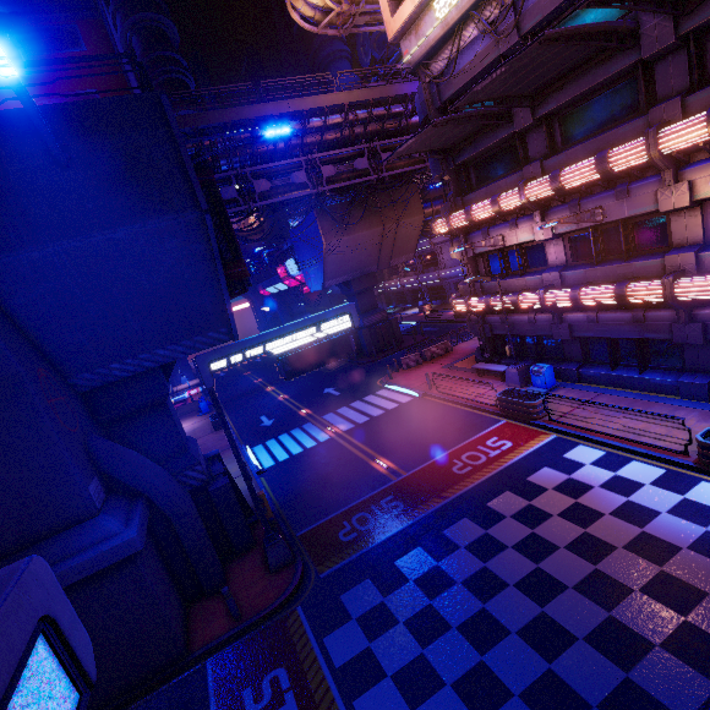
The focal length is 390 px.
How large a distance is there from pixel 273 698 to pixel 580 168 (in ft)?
61.8

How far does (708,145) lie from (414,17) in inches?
533

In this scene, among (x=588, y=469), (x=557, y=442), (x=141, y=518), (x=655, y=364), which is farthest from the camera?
(x=655, y=364)

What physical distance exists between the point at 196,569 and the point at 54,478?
5187 mm

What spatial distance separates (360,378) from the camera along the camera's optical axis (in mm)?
31790

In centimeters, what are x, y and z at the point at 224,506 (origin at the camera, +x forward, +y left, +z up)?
(1326, 454, -527)

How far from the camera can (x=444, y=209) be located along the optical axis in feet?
74.5

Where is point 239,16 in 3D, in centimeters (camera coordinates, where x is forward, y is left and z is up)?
(7168, 2084, 6034)

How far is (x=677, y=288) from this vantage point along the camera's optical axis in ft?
44.2

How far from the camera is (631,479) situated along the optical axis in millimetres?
12080

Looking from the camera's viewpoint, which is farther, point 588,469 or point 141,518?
point 588,469

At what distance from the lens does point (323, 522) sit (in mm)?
14396

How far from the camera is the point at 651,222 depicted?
1490 centimetres

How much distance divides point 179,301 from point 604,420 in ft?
48.4

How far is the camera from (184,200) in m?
9.43

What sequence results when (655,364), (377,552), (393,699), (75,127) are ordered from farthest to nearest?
(655,364) → (377,552) → (75,127) → (393,699)

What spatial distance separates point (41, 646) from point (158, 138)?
10112 millimetres

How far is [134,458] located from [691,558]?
47.1 feet

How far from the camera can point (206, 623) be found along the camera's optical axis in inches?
430

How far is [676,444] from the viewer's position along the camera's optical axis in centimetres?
1273

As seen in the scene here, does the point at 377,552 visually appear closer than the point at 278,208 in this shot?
Yes

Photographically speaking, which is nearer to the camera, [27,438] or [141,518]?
[27,438]

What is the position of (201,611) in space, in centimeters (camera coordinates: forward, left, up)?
(1144, 467, -779)
